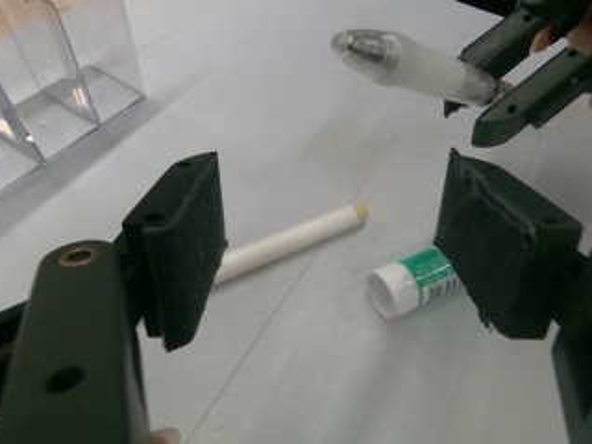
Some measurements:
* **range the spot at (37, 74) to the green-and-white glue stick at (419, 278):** 21.9 cm
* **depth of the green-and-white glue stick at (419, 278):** 19.0 cm
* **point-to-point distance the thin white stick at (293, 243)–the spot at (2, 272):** 14.5 cm
